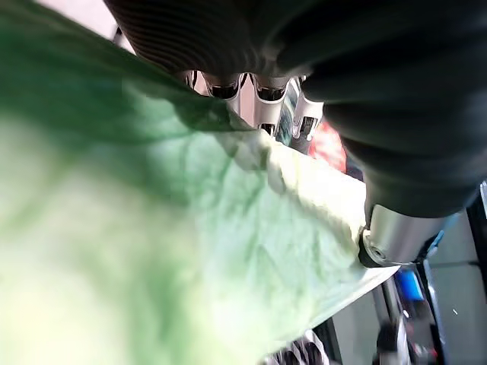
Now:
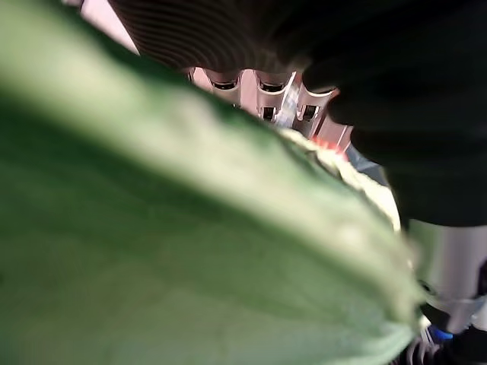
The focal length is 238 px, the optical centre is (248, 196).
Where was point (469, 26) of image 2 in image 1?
on the gripper
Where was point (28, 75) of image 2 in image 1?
out of view
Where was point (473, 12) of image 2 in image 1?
on the gripper
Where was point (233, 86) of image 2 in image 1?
on the gripper
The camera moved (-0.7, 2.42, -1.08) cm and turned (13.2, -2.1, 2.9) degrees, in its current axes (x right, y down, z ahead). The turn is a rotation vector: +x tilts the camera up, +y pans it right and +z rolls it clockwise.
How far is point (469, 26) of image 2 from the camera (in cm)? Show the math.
Same point in image 1: it moves with the camera, so can't triangulate
Depth ≈ 3.9 cm
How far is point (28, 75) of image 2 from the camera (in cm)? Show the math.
Same point in image 1: out of view, so can't triangulate
Depth ≈ 5.3 cm
